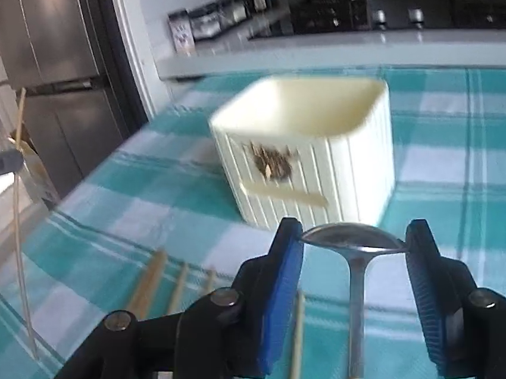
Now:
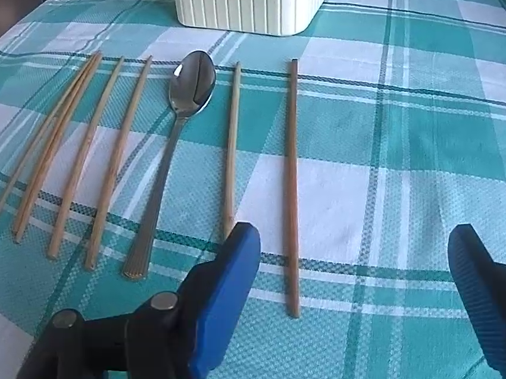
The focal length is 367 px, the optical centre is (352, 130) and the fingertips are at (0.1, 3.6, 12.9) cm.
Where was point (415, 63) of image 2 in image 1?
[490, 273]
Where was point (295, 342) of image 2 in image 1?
out of view
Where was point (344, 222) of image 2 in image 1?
out of view
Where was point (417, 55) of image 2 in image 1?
[493, 259]
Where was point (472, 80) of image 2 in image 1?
out of view
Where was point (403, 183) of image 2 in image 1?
out of view
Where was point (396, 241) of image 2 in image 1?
out of view
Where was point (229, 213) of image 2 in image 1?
out of view
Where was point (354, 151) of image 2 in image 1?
out of view
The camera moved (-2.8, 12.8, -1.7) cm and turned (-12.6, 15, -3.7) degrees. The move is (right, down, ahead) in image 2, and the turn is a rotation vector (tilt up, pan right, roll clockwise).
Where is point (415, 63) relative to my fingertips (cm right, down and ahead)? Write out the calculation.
Same point in image 1: (490, 273)
Lens distortion: too large to triangulate
Depth by eye: about 34.9 cm
Right of the camera: about 6.1 cm
Down from the camera: about -6.5 cm
From the fingertips = (right, down, depth) - fingertips = (6.1, -6.5, 34.9) - (0.1, 3.6, 12.9) = (6.0, -10.1, 22.0) cm
Is that point where the fingertips would close? no
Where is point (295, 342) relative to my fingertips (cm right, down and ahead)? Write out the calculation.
Same point in image 1: out of view, so can't triangulate
Depth by eye: about 15.7 cm
Right of the camera: about -2.8 cm
Down from the camera: about 10.4 cm
From the fingertips = (right, down, depth) - fingertips = (-2.8, 10.4, 15.7) - (0.1, 3.6, 12.9) = (-2.9, 6.8, 2.8) cm
Is that point where the fingertips would close? no
